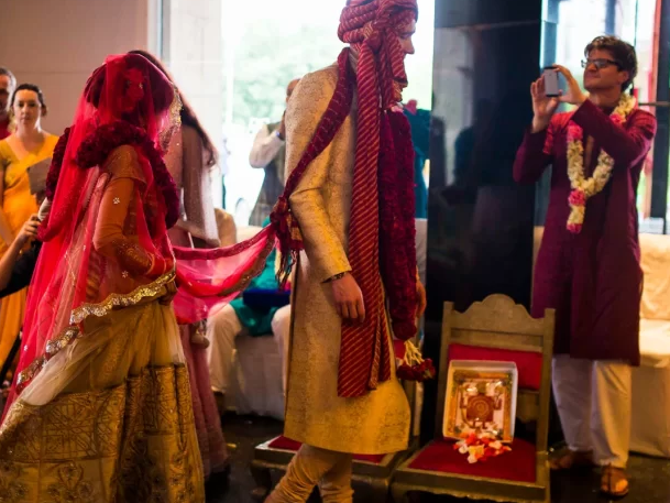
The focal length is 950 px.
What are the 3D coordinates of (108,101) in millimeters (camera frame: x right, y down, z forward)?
(-706, -467, 2924)

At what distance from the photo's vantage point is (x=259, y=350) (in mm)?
4980

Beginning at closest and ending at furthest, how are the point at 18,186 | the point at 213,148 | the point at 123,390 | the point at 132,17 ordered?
1. the point at 123,390
2. the point at 213,148
3. the point at 18,186
4. the point at 132,17

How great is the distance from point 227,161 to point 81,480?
3752 millimetres

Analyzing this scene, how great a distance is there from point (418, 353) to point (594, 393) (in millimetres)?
1327

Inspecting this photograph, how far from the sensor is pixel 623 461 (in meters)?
4.09

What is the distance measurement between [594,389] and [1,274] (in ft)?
8.38

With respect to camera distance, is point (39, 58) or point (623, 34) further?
point (39, 58)

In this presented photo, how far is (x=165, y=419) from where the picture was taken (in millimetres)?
3031

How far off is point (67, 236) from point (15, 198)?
2428 millimetres

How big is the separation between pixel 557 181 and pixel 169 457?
2105 mm

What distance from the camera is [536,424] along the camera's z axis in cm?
397

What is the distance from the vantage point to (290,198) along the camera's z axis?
2984mm

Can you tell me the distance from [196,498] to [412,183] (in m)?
1.26

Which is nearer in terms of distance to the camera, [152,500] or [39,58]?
[152,500]

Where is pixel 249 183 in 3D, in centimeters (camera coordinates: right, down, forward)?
(-58, -46, 638)

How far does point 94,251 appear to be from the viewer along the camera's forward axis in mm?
2909

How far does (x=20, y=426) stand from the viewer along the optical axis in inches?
109

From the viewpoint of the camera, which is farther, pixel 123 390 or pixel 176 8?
pixel 176 8

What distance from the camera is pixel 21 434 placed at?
2.79 m

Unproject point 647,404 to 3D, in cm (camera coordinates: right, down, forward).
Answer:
(146, 72, 457)

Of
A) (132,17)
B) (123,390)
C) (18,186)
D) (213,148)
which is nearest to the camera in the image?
(123,390)

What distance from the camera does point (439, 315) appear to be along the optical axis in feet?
13.9
